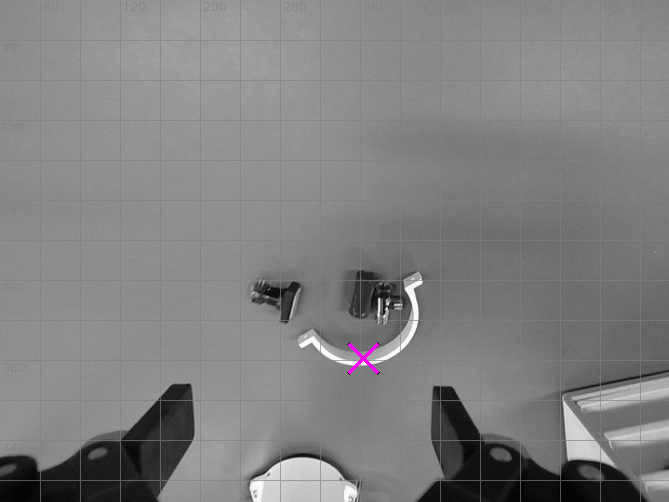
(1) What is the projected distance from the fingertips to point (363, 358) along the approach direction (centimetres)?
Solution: 42.6
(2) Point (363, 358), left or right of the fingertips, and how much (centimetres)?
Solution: right 4.7
